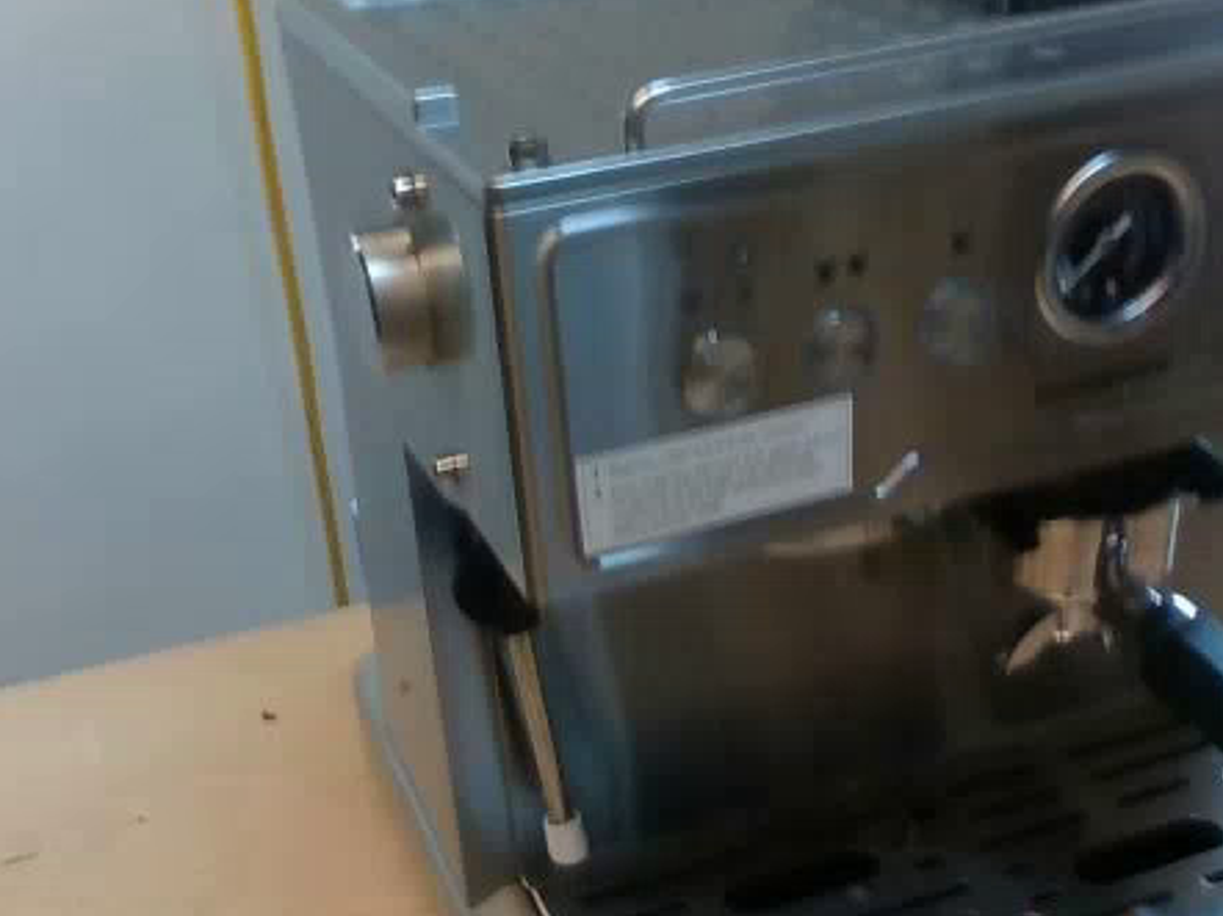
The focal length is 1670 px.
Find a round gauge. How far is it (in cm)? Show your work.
Pixel: (1124, 231)
Edges: (1105, 341), (1140, 156)
Size in the image = sqrt((1140 - 1105)**2 + (341 - 156)**2) = 188 px
True size ~ 4.3 cm
Depth = focal length * true size / size in the image = 1670 * 4.3 / 188 = 38.2 cm
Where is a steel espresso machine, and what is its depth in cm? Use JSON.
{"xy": [823, 333], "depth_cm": 37.7}
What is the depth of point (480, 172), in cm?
34.6
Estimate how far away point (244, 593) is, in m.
1.322
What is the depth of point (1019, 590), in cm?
55.7
